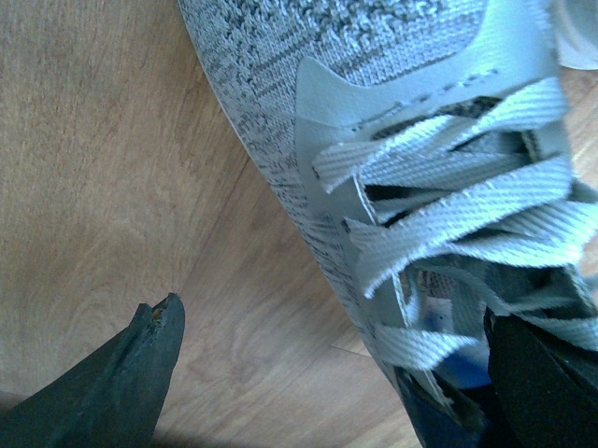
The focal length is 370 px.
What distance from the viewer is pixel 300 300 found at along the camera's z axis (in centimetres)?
22.8

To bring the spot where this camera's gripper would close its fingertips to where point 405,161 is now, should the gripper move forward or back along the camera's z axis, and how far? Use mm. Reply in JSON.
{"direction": "back", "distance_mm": 29}

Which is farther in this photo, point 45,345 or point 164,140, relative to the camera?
point 45,345

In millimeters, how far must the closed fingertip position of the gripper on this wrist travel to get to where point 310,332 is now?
155

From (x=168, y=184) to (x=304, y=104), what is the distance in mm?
110

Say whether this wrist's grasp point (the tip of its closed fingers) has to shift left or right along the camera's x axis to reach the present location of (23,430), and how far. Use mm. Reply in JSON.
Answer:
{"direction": "left", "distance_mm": 51}

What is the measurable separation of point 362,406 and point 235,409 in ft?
0.358

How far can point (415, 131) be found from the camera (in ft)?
0.223

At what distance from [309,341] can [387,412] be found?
13.7cm

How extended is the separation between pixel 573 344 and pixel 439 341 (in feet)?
0.093

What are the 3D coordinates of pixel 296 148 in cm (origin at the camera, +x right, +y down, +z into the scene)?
(0.0, -1.9, 8.7)

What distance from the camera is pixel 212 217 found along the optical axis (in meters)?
0.184

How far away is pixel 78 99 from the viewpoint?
145 millimetres

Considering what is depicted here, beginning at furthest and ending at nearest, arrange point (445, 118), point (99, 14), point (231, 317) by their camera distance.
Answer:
point (231, 317) → point (99, 14) → point (445, 118)

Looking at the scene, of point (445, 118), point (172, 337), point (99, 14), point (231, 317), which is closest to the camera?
point (445, 118)

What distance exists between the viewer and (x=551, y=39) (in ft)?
0.230

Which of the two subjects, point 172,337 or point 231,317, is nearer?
point 172,337

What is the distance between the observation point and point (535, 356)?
79 mm

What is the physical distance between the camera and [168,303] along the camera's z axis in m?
0.090

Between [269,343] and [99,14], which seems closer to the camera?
[99,14]

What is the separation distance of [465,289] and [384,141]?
44mm

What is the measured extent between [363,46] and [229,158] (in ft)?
0.337

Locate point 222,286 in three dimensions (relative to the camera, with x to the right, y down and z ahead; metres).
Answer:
(-0.044, 0.033, 0.217)

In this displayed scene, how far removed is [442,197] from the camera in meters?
0.071

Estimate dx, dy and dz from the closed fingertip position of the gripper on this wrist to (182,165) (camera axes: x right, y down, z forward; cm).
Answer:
(-6.0, -5.0, 6.4)

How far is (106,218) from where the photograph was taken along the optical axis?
0.182m

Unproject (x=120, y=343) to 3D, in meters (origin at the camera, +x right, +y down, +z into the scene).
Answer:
(-0.037, 0.023, 0.076)
